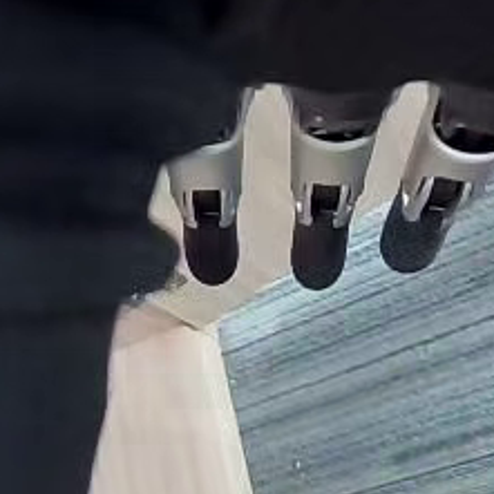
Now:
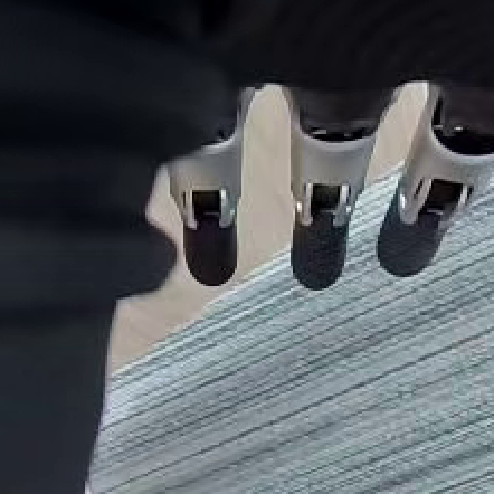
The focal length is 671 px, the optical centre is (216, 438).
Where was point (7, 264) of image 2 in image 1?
on the gripper
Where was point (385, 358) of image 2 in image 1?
out of view
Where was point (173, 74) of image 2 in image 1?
on the gripper
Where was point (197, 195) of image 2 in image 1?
on the gripper
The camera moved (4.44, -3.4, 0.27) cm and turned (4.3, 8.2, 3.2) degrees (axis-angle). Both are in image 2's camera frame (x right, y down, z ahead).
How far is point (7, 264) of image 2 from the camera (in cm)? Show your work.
Same point in image 1: it moves with the camera, so can't triangulate
Depth: about 4.6 cm
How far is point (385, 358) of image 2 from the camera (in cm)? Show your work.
Same point in image 1: out of view, so can't triangulate
Depth: about 60.9 cm
